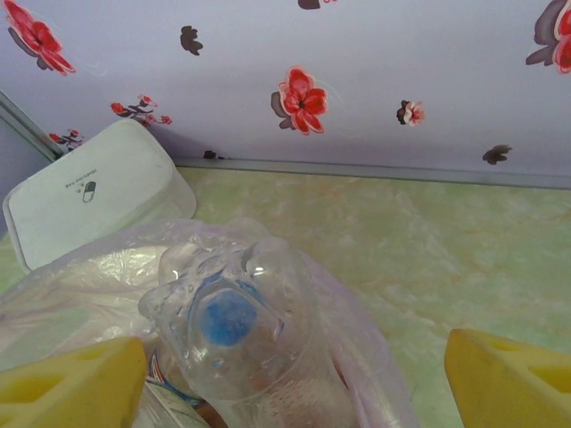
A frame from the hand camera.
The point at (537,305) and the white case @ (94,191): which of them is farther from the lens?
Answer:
the white case @ (94,191)
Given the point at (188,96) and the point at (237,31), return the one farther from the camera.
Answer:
the point at (188,96)
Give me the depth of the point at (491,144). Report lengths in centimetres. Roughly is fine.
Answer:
approx. 49 cm
